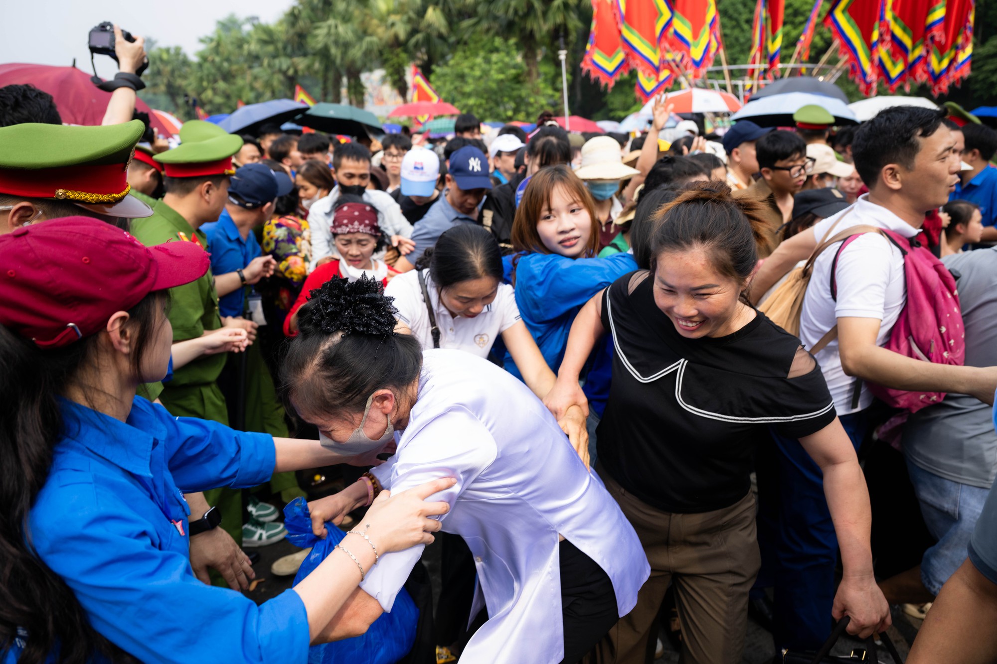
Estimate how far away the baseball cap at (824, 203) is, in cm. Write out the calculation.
Endpoints: (792, 210), (850, 203)
Physical size ≈ 20.5 cm
Size in pixels = √((850 - 792)² + (210 - 203)²) = 58 px
Focal length ≈ 660 px
Distance from the camera = focal length × physical size / size in pixels = 660 × 20.5 / 58 = 233.3 cm
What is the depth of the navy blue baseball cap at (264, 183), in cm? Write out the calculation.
Endpoints: (228, 188), (292, 188)
Physical size ≈ 23.9 cm
Size in pixels = 292 - 228 = 64 px
Distance from the camera = focal length × physical size / size in pixels = 660 × 23.9 / 64 = 246.5 cm
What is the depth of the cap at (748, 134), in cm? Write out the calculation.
Endpoints: (725, 150), (769, 128)
Physical size ≈ 23.3 cm
Size in pixels = √((769 - 725)² + (150 - 128)²) = 49 px
Distance from the camera = focal length × physical size / size in pixels = 660 × 23.3 / 49 = 313.8 cm
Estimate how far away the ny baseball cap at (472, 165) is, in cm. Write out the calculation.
Endpoints: (469, 145), (469, 189)
Physical size ≈ 17.9 cm
Size in pixels = 189 - 145 = 44 px
Distance from the camera = focal length × physical size / size in pixels = 660 × 17.9 / 44 = 268.5 cm
